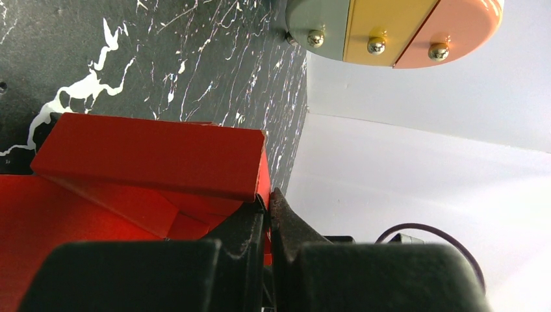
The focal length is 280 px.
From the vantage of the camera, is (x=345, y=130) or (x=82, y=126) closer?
(x=82, y=126)

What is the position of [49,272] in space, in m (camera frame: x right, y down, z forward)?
(-0.025, 0.013, 0.032)

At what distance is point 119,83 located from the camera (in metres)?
0.14

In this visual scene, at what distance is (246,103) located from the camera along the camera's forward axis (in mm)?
330

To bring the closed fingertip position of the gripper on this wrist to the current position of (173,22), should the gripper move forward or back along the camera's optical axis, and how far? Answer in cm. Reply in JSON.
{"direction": "forward", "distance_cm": 1.9}

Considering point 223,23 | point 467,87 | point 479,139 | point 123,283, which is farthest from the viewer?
point 479,139

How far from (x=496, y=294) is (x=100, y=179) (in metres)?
0.94

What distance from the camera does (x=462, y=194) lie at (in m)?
0.81

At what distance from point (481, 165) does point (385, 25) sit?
741 millimetres

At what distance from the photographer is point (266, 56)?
0.37 m

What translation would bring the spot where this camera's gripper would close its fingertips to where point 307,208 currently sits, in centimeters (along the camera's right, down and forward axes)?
(11.4, 13.1, 69.5)

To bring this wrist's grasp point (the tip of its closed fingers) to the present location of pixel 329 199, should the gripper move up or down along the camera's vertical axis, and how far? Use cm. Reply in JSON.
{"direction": "down", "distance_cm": 10.4}

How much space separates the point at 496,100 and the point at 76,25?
863 millimetres

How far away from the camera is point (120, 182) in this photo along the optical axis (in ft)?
0.32

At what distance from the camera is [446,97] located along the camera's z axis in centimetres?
72.7

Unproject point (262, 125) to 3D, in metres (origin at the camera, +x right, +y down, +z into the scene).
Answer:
(-0.012, -0.050, 0.417)

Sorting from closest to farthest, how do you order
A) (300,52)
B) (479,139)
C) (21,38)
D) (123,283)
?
(123,283) < (21,38) < (300,52) < (479,139)

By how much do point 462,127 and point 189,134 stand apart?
3.044 ft

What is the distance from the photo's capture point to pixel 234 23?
254mm

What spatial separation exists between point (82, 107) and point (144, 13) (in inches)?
2.37

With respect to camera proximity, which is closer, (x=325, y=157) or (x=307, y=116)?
(x=325, y=157)

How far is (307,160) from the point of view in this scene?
904mm

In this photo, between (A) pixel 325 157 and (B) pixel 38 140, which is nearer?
(B) pixel 38 140

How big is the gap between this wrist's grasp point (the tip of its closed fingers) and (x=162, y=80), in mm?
93

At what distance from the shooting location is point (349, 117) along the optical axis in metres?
0.94

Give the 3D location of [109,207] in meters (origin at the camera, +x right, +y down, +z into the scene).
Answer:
(-0.079, 0.024, 0.136)
